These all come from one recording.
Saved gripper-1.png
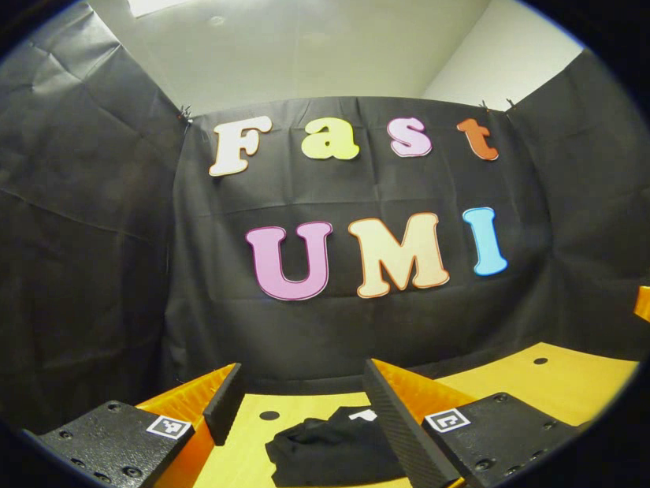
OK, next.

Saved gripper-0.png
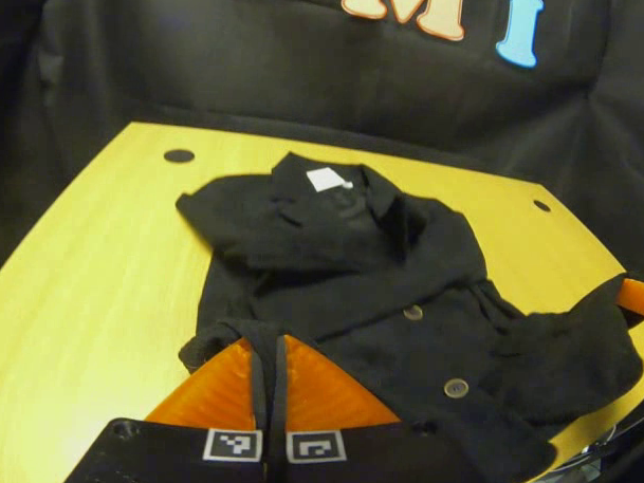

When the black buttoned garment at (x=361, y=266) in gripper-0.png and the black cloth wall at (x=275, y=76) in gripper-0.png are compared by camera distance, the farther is the black cloth wall.
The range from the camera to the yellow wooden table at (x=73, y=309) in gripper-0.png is 0.224 m.
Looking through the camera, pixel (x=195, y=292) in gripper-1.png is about 0.798 m away.
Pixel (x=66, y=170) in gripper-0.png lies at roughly 0.675 m from the camera.
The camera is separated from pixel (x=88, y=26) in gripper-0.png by 0.471 m.
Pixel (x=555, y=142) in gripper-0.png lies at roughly 0.782 m from the camera.
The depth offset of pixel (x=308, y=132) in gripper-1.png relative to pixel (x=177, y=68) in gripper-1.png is -0.308 m.
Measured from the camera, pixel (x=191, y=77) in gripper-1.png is 1.367 m away.
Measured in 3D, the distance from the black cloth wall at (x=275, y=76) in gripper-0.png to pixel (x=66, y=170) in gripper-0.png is 0.618 m.
